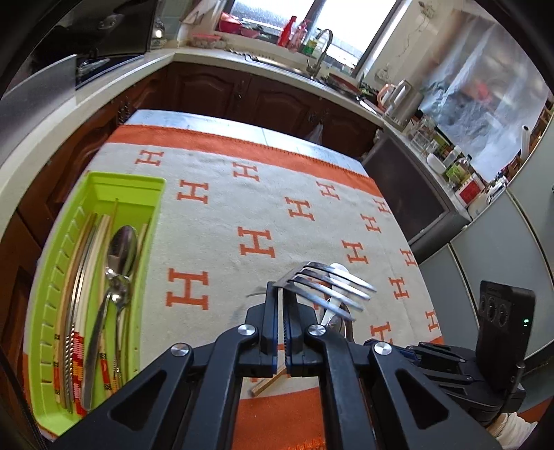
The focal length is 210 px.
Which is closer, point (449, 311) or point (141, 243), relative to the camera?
point (141, 243)

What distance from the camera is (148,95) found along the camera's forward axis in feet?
1.694

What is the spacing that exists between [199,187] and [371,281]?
1.010 feet

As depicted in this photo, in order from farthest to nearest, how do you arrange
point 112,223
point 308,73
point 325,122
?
point 308,73 > point 325,122 > point 112,223

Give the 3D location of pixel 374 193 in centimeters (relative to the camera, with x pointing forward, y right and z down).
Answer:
(51.6, 26.3, -10.8)

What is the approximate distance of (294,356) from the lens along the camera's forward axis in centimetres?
7.0

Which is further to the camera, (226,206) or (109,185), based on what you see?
(226,206)

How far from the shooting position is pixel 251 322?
0.288 feet

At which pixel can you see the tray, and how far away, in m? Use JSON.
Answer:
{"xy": [103, 183], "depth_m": 0.202}

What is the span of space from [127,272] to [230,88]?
0.861 meters

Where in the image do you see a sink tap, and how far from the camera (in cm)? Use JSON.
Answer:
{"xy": [315, 68], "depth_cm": 101.0}

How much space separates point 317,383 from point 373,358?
0.587ft

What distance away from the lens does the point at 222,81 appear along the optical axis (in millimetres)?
697

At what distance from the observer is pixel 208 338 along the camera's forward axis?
18.7 cm

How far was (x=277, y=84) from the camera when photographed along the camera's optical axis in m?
0.753

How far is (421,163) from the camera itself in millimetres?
717

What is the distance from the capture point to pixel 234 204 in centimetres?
30.8

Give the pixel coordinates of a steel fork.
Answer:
(301,272)

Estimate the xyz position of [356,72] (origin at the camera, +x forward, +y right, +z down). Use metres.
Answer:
(1.183, 0.608, -1.223)

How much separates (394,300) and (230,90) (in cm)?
92.8
